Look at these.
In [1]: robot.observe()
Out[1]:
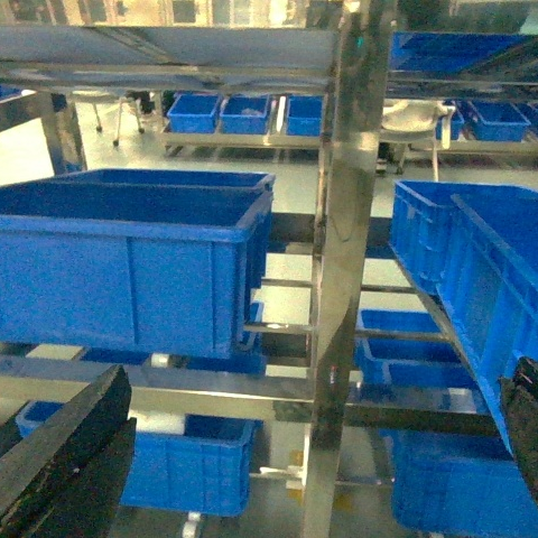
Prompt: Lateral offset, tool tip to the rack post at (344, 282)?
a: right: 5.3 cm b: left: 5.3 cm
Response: a

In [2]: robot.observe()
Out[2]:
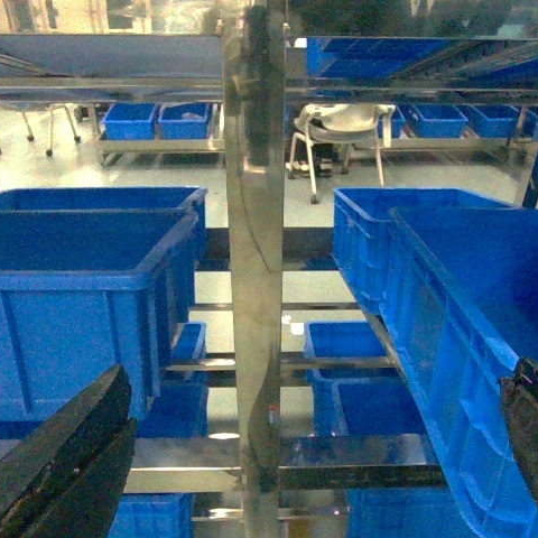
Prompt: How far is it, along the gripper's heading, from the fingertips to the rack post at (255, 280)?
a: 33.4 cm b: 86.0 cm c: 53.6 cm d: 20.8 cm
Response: d

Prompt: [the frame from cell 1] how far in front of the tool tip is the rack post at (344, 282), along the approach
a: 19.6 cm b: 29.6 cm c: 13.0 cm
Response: b

